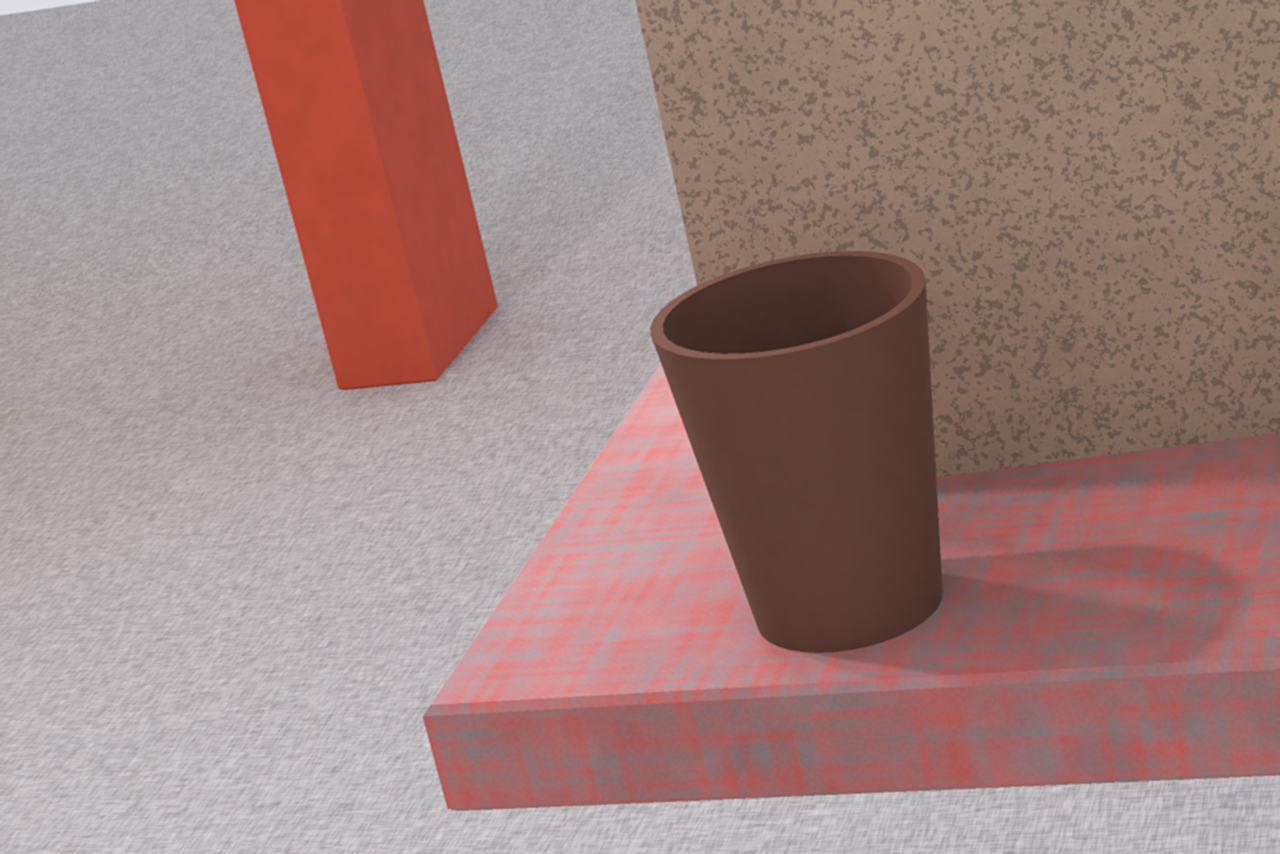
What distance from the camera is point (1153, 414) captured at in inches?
30.04

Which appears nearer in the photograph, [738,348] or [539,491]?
[738,348]

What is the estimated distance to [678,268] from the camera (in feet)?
12.01

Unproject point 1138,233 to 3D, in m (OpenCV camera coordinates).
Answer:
(0.125, -0.049, 0.744)

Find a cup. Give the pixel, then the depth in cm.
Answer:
(815, 440), 67.0 cm

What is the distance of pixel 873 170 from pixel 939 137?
1.9cm

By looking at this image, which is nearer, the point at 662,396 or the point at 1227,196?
the point at 1227,196

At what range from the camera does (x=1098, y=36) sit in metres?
0.73

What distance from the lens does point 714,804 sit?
2398 mm

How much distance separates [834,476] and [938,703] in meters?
0.06

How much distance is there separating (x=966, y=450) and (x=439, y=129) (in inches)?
110.23

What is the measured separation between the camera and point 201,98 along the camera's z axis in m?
5.02

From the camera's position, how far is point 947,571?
2.381ft

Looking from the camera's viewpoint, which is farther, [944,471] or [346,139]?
[346,139]

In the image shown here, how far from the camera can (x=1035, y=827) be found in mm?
2260

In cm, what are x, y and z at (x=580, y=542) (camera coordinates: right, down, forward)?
(-1.6, 3.1, 79.0)

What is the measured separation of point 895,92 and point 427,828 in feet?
5.87

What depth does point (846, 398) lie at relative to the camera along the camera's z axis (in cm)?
66.7
